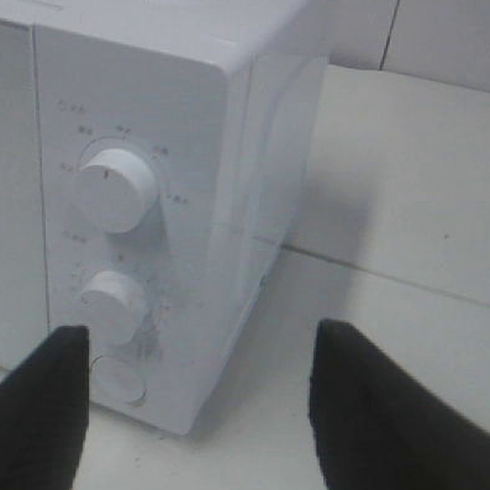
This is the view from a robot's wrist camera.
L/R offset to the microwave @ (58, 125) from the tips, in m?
0.063 meters to the left
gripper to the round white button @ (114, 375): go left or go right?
left
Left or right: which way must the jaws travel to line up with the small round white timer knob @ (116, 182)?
left
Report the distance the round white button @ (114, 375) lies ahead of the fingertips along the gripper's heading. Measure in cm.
approximately 20.6 centimeters
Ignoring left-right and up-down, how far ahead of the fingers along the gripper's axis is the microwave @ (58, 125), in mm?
approximately 187 millimeters
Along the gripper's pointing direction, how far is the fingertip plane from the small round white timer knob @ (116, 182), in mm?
approximately 161 millimeters
